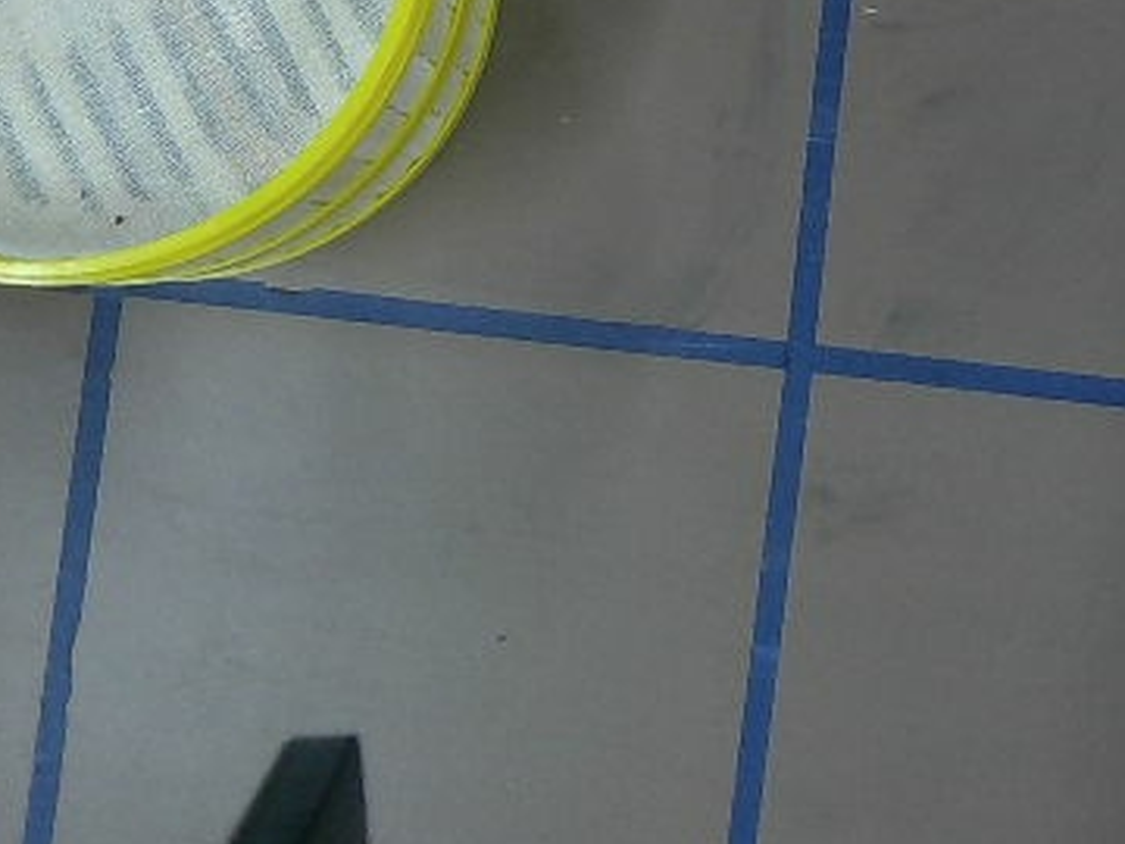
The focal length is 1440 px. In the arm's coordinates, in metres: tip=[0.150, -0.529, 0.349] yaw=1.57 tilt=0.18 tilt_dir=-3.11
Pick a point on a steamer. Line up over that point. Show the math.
Steamer: at (467, 10)
Spot straight below the gripper: (734, 478)
Offset right in the picture ≈ -0.083 m
Offset up in the picture ≈ 0.153 m
Picture right, in the arm's axes = (cos(yaw), sin(yaw)) = (cos(1.57), sin(1.57)) = (0.001, 1.000)
Picture up, in the arm's axes = (-sin(yaw), cos(yaw)) = (-1.000, 0.001)
Move = offset right × picture right + offset up × picture up = -0.083 × (0.001, 1.000) + 0.153 × (-1.000, 0.001) = (-0.153, -0.083) m
Target = tip + move = (0.150, -0.529) + (-0.153, -0.083) = (-0.003, -0.612) m
Distance to move = √((-0.153)² + (-0.083)²) = 0.174 m
Lined up to begin with (within 0.02 m)? 0.174 ≥ 0.02, so no
